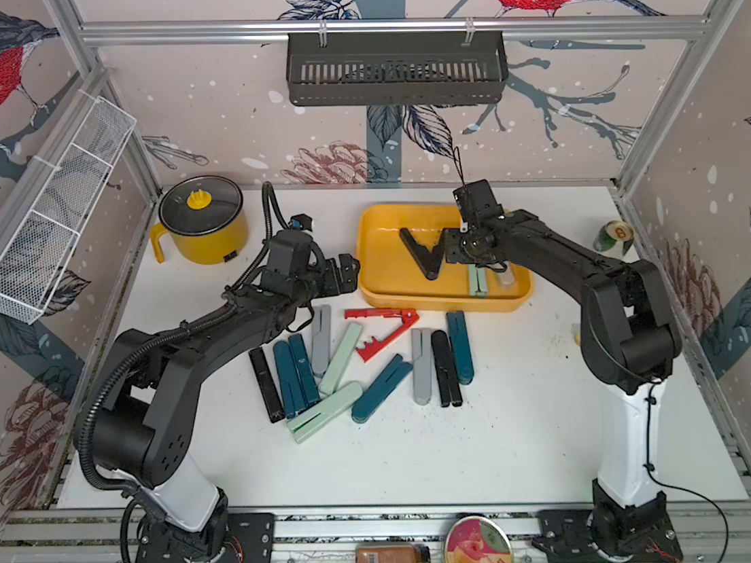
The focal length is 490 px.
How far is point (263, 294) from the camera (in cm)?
70.2
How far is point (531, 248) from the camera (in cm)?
68.7
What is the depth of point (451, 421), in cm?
86.8
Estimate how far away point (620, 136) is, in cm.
117.8
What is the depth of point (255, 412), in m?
0.879
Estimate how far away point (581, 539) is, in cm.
73.8
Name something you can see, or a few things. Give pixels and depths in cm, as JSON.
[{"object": "dark teal right pruning pliers", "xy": [458, 333], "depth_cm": 95.1}, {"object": "yellow electric cooking pot", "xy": [202, 215], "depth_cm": 103.2}, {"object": "dark teal angled pruning pliers", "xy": [397, 368], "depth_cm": 91.0}, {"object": "round pink tin lid", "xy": [479, 551], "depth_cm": 70.6}, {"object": "black left pruning pliers", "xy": [262, 369], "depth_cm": 90.0}, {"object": "black middle pruning pliers", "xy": [448, 387], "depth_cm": 88.7}]
